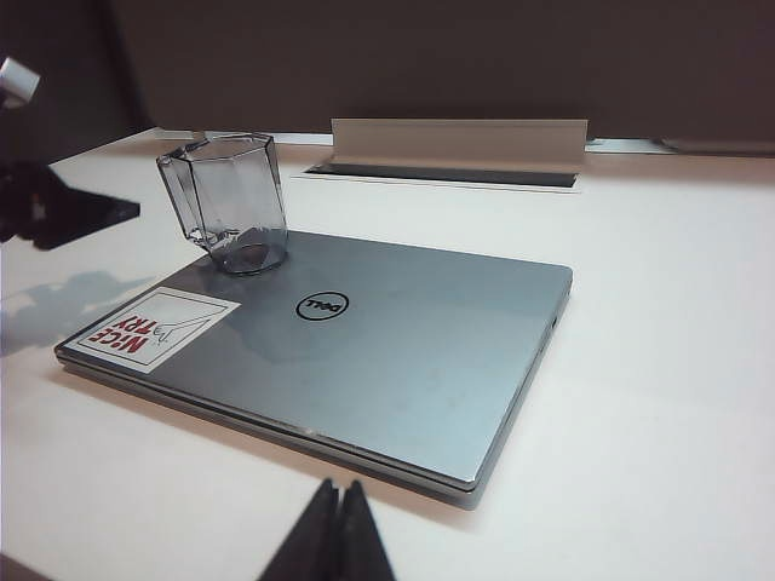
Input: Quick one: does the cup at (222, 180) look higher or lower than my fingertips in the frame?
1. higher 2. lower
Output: 1.
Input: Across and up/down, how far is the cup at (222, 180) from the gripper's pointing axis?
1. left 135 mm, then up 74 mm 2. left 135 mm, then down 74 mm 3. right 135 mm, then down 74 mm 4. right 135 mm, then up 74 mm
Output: 2.
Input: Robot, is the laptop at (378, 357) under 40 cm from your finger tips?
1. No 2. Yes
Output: 2.
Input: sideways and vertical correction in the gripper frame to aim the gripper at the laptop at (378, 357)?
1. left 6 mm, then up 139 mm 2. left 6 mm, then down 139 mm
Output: 2.
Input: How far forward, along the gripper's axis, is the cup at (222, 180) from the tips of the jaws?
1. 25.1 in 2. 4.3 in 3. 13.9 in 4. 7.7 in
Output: 3.
